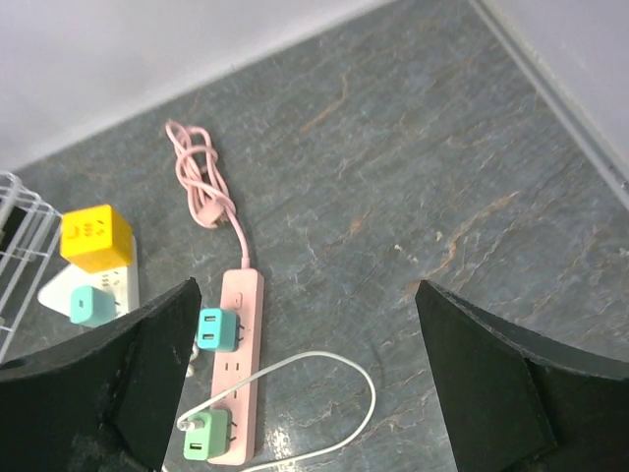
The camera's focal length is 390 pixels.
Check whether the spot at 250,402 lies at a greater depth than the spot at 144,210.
nope
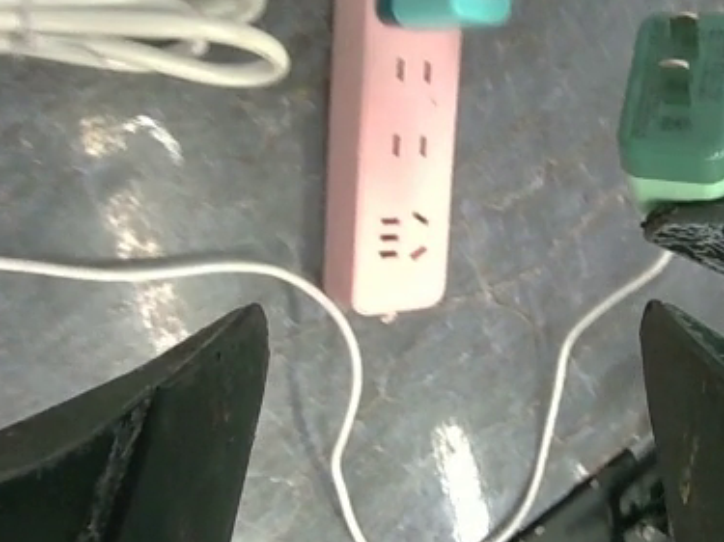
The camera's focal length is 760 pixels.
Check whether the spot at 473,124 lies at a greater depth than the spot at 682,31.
yep
